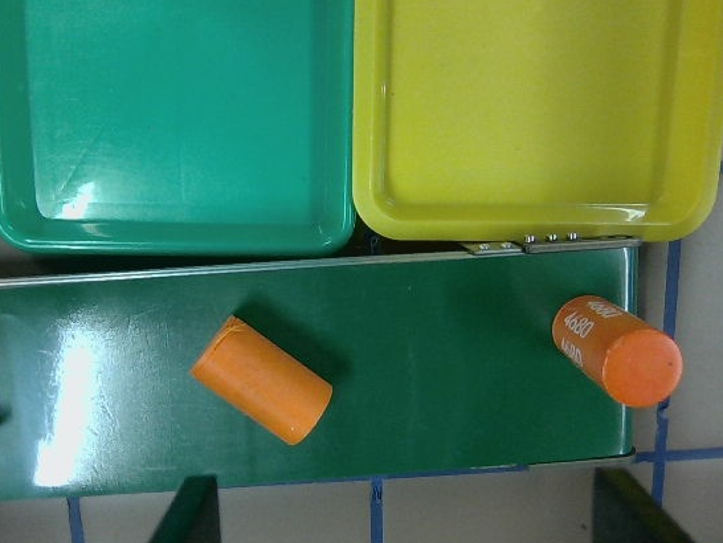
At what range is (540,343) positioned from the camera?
1.380 ft

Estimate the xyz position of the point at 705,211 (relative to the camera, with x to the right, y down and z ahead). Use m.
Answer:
(0.250, -0.044, 0.450)

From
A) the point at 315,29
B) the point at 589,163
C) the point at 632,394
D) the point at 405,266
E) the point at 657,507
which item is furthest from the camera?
the point at 589,163

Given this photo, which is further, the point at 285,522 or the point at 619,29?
the point at 285,522

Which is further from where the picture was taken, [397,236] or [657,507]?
[397,236]

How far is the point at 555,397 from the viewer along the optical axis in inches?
16.91

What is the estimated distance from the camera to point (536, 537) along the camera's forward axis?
52.5 cm

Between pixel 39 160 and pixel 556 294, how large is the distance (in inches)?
14.73

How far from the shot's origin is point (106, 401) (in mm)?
408

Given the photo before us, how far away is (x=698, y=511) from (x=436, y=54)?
0.441 meters

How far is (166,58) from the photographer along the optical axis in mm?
431

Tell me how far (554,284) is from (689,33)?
0.210 m

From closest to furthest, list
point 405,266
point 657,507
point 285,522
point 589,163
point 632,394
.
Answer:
point 657,507
point 632,394
point 405,266
point 589,163
point 285,522

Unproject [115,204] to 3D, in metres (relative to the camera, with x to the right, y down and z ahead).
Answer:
(-0.179, -0.049, 0.448)

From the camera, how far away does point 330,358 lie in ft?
1.353

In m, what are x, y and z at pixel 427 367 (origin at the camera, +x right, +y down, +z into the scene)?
(0.044, 0.065, 0.418)

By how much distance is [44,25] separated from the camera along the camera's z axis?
42.0 centimetres

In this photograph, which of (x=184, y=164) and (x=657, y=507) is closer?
(x=657, y=507)

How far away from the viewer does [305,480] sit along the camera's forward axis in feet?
1.412

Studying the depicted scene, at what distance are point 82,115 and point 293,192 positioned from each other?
6.21 inches

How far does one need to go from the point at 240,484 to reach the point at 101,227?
20.8cm

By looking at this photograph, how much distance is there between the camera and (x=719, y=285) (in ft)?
1.615

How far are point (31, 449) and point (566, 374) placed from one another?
0.365 metres
